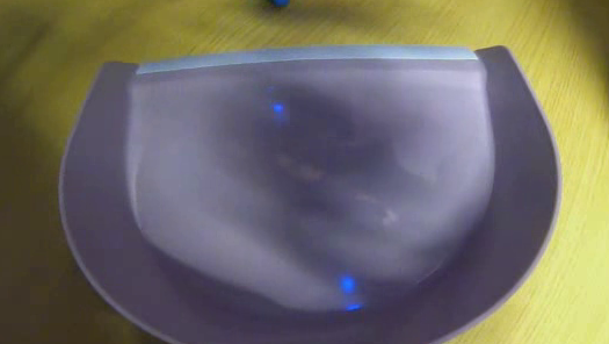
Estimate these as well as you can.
Prompt: Point (270,33) or the dustpan seen at (309,188), which one's closer?
Response: the dustpan seen at (309,188)

Prompt: So how far away from us is point (34,213) in this picture?
Response: 17.3 centimetres

Prompt: How far apart are point (270,33) and point (290,164) in real space, point to point?
Response: 10.8 centimetres

Prompt: Compare the depth of point (193,94) and point (178,284). Which is farther?
Response: point (193,94)

Prompt: From the viewpoint of this shot, is point (290,164) under 40 centimetres away?
Response: yes

Prompt: Depth of point (89,201) from the viewer?
Response: 13.6 centimetres

Prompt: Need depth of point (361,231) from the camera.
Response: 14.7 centimetres

